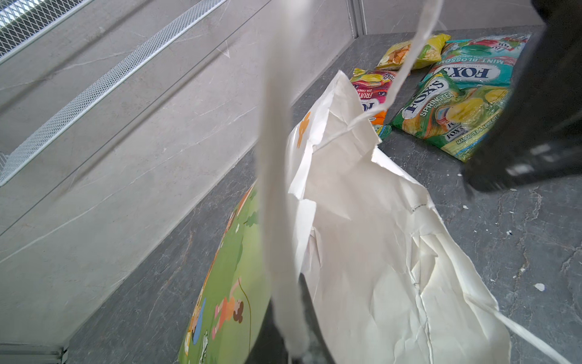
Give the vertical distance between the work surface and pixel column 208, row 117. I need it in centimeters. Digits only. 12.6
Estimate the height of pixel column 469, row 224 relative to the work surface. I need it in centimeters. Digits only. 0.0
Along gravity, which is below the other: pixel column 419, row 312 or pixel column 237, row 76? pixel column 419, row 312
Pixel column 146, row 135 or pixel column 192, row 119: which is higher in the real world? pixel column 146, row 135
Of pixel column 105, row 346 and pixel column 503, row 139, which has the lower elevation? pixel column 105, row 346
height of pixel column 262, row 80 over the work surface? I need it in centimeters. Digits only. 9.6
